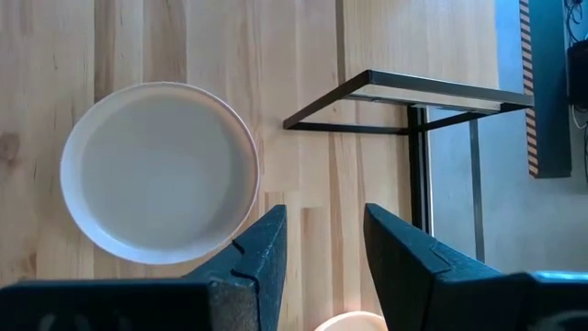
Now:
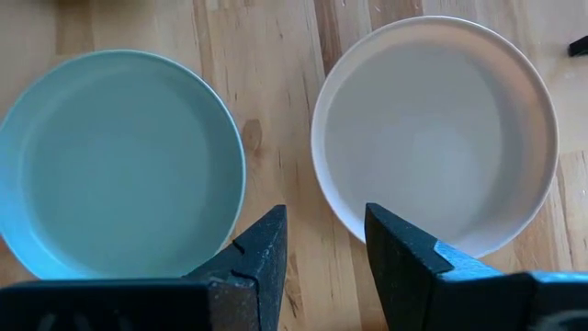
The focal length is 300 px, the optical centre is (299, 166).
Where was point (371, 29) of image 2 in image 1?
[142, 81]
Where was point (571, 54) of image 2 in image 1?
[283, 127]
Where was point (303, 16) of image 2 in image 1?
[81, 57]
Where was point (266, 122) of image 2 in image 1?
[27, 138]
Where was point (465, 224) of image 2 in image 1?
[193, 235]
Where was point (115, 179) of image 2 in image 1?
out of view
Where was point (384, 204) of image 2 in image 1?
[129, 216]
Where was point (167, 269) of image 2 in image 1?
out of view
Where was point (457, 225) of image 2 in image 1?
[187, 236]
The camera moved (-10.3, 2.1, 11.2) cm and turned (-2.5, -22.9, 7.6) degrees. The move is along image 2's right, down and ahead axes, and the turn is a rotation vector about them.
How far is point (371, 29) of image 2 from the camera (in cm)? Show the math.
Same point in image 1: (142, 81)
Lens distortion: small
Corrected for the turn = (142, 81) rotated by (2.5, 22.9, -7.6) degrees = (264, 89)
Disparity in x = 264 - 371 = -107 px
Pixels from centre = 264 - 299 = -35 px
Depth = (focal length * move right - pixels from centre * move ahead) / disparity = (300 * (-10.3) - (-35) * 11.2) / (-107) = (-3090 - (-392)) / (-107) = -2698 / (-107) = 25.2 cm
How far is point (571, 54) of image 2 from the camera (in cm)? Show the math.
Same point in image 1: (283, 127)
Lens distortion: small
Corrected for the turn = (283, 127) rotated by (2.5, 22.9, -7.6) degrees = (401, 105)
Disparity in x = 401 - 571 = -170 px
Pixels from centre = 401 - 299 = 102 px
Depth = (focal length * move right - pixels from centre * move ahead) / disparity = (300 * (-10.3) - 102 * 11.2) / (-170) = (-3090 - 1142.4) / (-170) = -4232.4 / (-170) = 24.9 cm
